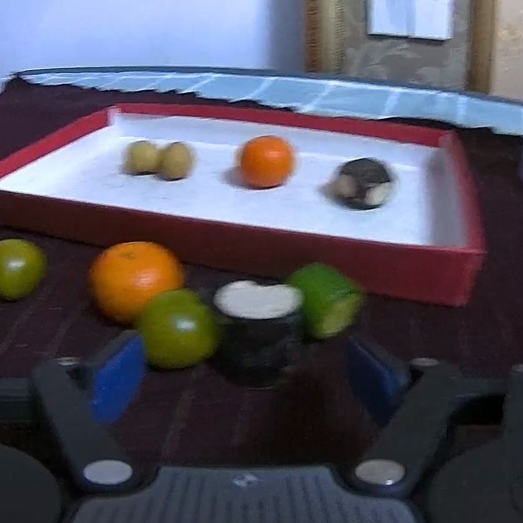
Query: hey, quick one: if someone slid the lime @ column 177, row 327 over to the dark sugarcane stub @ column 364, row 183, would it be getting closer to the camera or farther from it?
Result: farther
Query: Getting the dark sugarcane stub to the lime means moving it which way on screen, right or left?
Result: left
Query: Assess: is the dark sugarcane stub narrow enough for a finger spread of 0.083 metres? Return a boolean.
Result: True
